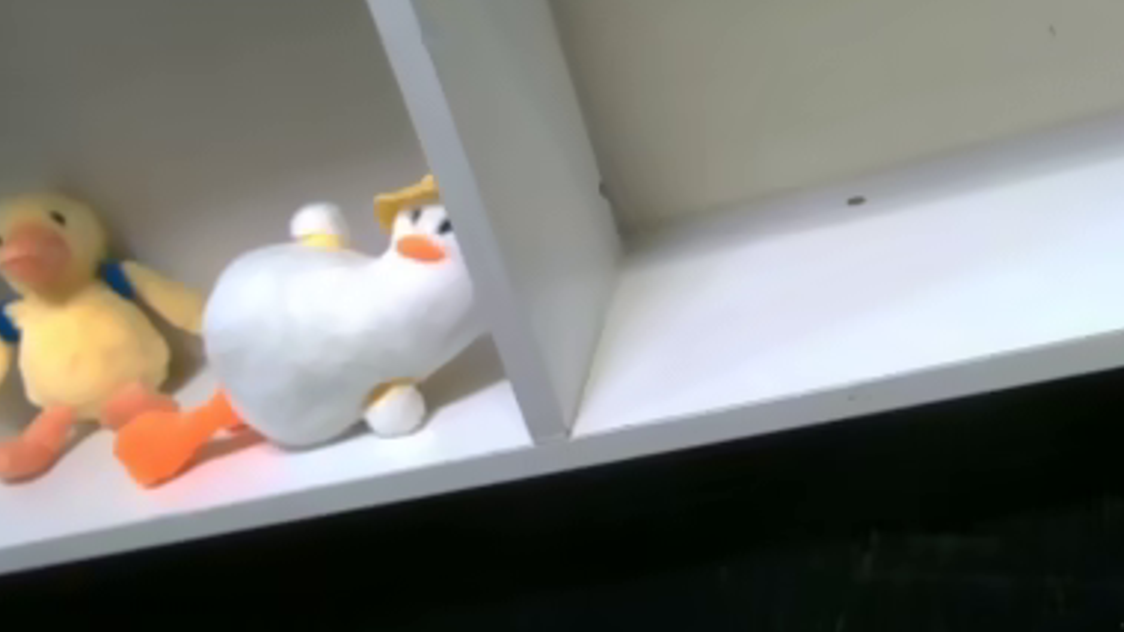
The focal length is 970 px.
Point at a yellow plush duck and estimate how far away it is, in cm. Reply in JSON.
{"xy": [72, 324], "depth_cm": 44.5}
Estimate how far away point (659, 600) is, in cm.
37.1
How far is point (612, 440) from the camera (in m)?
0.321
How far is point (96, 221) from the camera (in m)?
0.462
